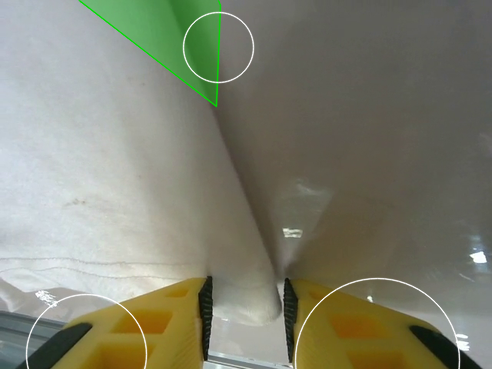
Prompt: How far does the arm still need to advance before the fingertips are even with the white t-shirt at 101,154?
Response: 0.7 cm

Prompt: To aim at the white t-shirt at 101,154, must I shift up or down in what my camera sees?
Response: Up

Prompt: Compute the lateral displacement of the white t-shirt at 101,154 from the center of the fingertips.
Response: 4.0 cm to the left

